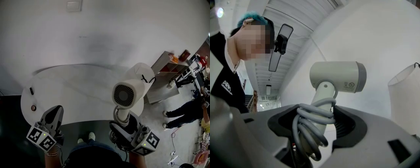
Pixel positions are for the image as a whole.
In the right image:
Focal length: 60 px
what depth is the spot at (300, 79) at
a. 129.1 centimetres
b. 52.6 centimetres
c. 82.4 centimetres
a.
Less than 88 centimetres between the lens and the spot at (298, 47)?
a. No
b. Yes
a.
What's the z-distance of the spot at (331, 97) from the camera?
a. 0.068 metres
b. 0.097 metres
b.
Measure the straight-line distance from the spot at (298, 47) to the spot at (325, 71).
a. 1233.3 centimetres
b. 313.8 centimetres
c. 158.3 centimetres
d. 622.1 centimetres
c.
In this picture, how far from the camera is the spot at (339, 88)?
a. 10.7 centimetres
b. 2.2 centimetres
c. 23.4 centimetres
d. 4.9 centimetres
a.
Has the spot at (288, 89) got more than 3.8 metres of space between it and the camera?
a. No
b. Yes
a.
